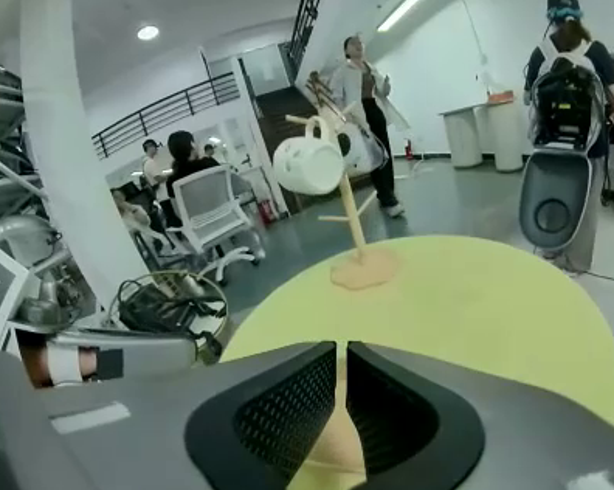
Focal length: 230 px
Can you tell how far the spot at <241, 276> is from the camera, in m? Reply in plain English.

About 1.83 m.

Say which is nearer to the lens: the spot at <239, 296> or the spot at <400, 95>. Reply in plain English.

The spot at <239, 296> is nearer.

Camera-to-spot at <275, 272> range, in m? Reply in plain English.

That's 1.72 m.

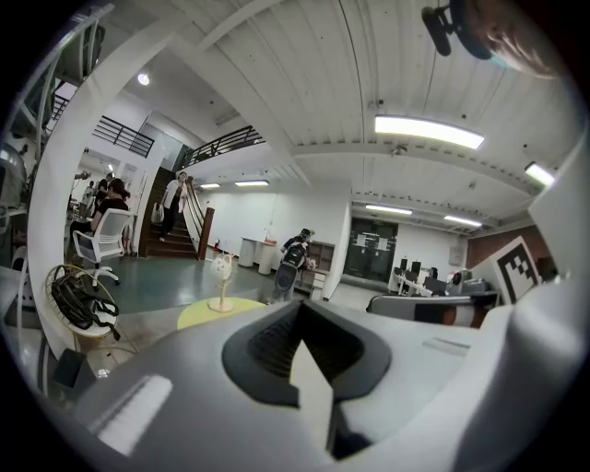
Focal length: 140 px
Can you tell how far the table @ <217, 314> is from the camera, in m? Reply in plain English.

About 0.63 m.

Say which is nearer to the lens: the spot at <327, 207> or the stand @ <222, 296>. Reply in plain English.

The stand @ <222, 296> is nearer.

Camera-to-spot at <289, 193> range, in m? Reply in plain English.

That's 3.60 m.

